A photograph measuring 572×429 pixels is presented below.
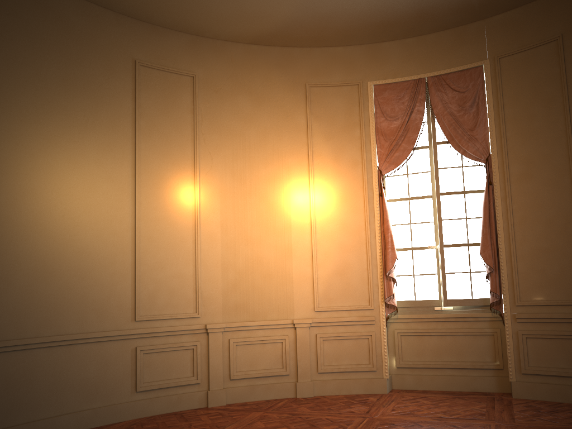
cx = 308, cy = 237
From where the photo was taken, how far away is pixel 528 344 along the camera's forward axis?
523cm

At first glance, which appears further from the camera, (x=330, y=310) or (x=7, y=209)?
(x=330, y=310)

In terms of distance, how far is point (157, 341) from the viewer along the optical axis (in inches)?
205

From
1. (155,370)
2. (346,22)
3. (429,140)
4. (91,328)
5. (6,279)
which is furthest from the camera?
(429,140)

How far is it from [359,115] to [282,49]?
50.2 inches

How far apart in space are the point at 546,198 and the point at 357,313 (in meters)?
2.42

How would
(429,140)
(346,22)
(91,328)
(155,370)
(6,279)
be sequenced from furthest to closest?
1. (429,140)
2. (346,22)
3. (155,370)
4. (91,328)
5. (6,279)

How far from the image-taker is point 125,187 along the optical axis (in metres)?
5.18

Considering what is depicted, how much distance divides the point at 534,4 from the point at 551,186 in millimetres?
2020

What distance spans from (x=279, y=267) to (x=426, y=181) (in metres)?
2.08

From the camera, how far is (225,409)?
17.2ft

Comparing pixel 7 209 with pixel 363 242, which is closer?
pixel 7 209

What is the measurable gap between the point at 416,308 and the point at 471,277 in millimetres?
737

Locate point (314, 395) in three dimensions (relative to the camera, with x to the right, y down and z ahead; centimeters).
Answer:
(6, 183, 572)

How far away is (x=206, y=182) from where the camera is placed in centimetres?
570

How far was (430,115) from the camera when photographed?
5.99m

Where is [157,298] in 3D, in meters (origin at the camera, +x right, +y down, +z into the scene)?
(-1.61, 0.64, 5.27)

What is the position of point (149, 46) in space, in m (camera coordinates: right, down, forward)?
(-1.77, -2.14, 5.53)

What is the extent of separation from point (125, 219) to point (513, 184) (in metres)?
4.17

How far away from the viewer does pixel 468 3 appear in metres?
5.41

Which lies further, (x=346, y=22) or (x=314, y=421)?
(x=346, y=22)

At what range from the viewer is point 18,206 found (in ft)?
14.3

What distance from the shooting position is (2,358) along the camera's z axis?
163 inches
